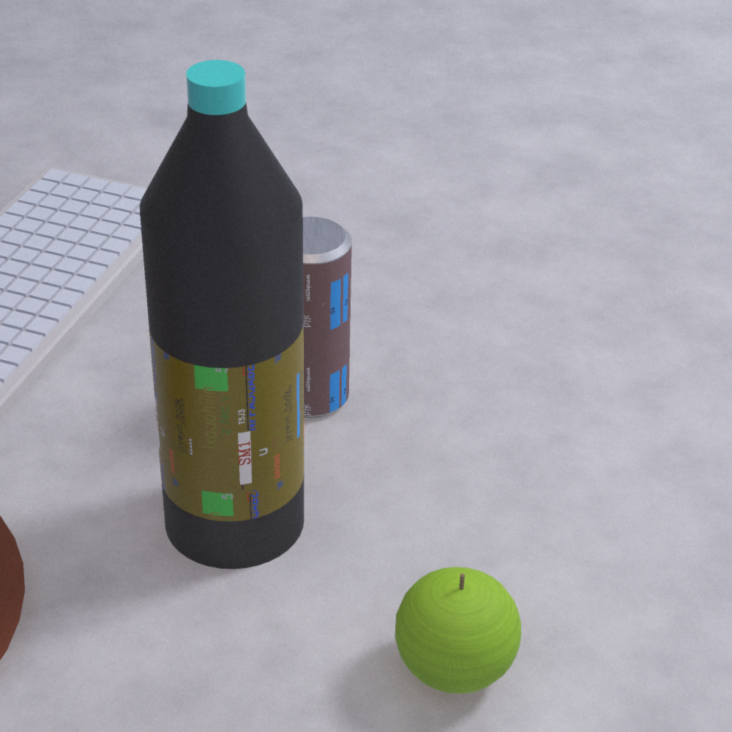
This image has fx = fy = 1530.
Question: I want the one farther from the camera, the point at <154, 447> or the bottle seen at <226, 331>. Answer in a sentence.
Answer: I'd go with the point at <154, 447>.

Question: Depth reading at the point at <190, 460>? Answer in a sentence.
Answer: It's 88.5cm away.

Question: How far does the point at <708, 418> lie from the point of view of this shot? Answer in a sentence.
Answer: The camera is 105.8cm from the point at <708, 418>.

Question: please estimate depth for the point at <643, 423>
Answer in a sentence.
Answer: It's 105.2cm away.

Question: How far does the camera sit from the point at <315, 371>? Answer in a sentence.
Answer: I'd say 102.0cm.

